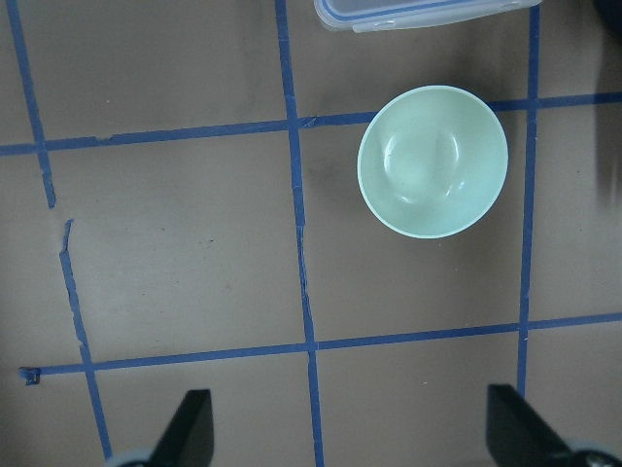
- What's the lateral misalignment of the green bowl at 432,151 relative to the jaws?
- From here, 10.7 centimeters to the right.
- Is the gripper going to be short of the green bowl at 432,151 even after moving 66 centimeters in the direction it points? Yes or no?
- No
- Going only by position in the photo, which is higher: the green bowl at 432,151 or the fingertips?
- In the photo, the green bowl at 432,151 appears higher than the fingertips.
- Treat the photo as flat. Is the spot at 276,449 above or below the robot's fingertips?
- In the photo, the spot at 276,449 is below the robot's fingertips.
